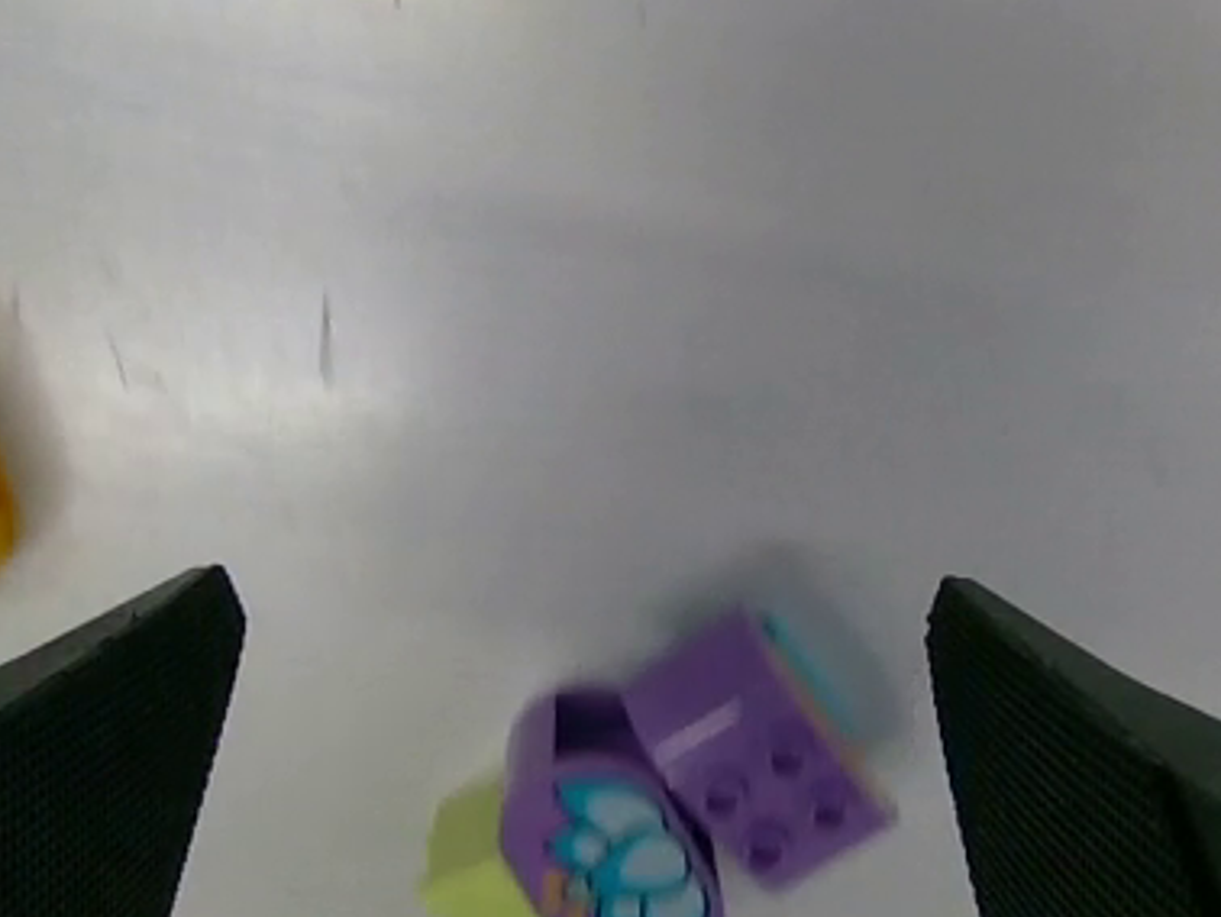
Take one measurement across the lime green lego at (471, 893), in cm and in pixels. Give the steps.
Physical size ~ 2.1 cm
Endpoints: (428, 908), (513, 879)
Apparent size = sqrt((513 - 428)**2 + (908 - 879)**2) = 90 px
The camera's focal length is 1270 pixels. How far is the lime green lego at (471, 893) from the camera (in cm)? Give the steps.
Depth = focal length * physical size / apparent size = 1270 * 2.1 / 90 = 29.6 cm
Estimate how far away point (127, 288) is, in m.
0.261
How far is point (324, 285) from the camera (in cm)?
26.2
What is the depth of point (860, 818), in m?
0.266
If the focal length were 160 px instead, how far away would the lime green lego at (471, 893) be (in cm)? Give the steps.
Depth = focal length * physical size / apparent size = 160 * 2.1 / 90 = 3.7 cm
